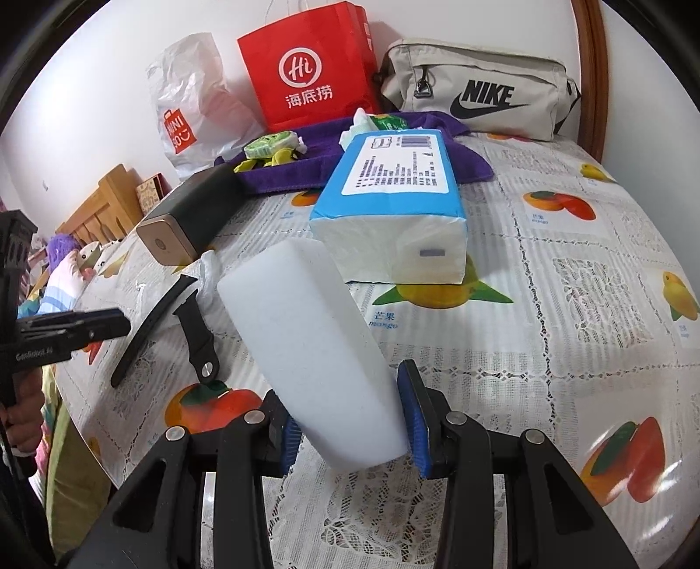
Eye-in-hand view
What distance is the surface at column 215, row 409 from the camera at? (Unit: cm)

13.9 cm

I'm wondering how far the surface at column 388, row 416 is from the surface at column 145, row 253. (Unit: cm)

41.1 cm

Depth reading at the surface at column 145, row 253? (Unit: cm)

31.0 cm

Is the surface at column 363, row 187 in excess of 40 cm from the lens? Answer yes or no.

No

